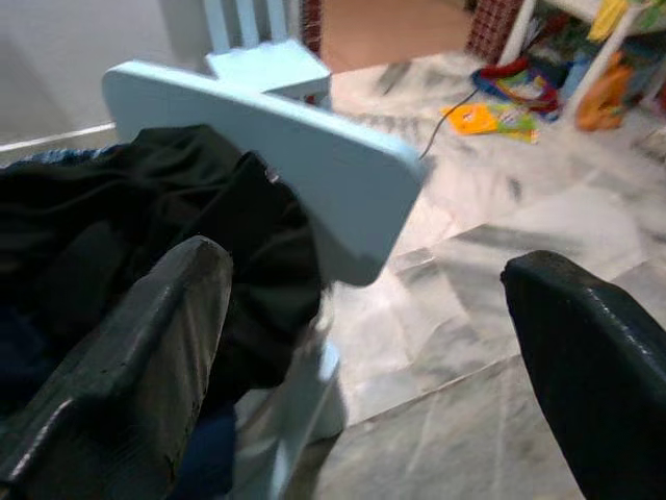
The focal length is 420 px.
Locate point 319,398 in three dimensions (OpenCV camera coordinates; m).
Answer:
(-0.016, 0.214, 0.595)

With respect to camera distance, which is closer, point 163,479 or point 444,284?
point 163,479

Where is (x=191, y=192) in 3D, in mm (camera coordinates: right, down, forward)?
(-115, -44, 352)

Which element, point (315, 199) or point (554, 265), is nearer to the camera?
point (554, 265)

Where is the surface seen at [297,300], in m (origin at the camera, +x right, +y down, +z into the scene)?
(-0.024, 0.039, 0.297)

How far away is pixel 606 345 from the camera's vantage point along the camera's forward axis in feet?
0.216

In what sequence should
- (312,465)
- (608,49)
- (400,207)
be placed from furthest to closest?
(608,49), (312,465), (400,207)

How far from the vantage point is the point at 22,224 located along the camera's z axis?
276 millimetres

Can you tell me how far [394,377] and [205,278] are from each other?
88.3 centimetres

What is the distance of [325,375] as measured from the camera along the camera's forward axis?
2.002 feet

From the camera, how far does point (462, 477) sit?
2.599 ft

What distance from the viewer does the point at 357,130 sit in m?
0.390

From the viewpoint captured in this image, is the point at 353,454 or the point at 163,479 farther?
the point at 353,454

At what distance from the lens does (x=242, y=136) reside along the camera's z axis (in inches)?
16.61

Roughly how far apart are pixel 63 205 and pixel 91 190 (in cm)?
2.0

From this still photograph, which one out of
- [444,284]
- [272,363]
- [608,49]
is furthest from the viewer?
[608,49]

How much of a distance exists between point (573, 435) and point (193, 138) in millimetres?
380

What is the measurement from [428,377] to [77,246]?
789mm

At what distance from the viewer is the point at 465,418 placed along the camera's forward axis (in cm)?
86.1

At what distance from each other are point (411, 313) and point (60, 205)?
0.837 meters

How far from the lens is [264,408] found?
0.295 metres

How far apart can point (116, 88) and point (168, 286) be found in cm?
47.6

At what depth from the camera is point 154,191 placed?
0.296m
